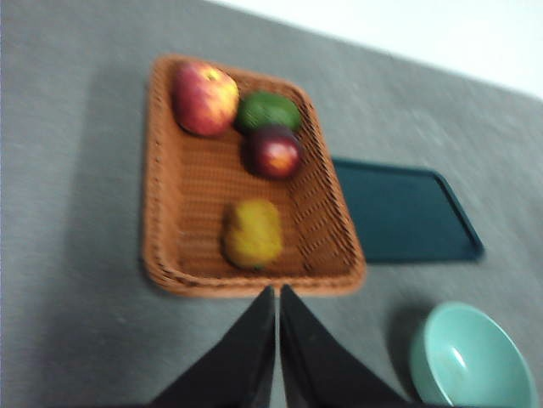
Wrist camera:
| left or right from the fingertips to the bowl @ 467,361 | Right. |
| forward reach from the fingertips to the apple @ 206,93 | 12.2 inches. |
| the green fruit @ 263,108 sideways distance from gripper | Left: 0.7 inches. |
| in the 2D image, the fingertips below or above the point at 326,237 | Below. |
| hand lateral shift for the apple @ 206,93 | Left: 3.0 inches. |
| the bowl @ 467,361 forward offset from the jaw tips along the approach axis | 8.8 inches. |
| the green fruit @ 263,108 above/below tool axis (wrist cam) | Up: 0.8 inches. |
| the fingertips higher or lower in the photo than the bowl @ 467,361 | Higher. |
